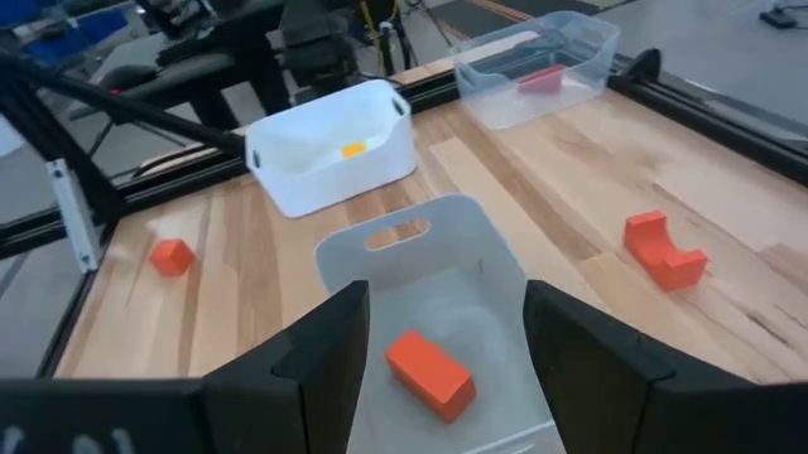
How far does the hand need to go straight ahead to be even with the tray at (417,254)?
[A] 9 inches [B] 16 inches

[A]

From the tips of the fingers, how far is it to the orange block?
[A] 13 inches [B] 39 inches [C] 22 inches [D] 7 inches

[D]

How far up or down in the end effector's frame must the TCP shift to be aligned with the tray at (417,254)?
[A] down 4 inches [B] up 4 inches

[A]

